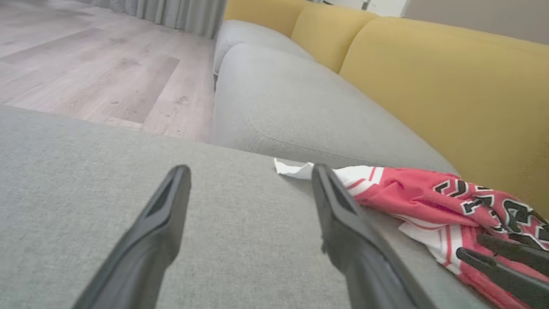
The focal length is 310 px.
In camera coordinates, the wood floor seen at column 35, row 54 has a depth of 1.42 metres.
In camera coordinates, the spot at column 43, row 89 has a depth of 1.14 metres.
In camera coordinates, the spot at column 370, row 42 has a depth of 1.44 metres.
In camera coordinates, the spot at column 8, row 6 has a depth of 2.03 metres.
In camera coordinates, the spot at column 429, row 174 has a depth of 0.34 metres.
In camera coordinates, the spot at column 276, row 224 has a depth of 0.28 metres.
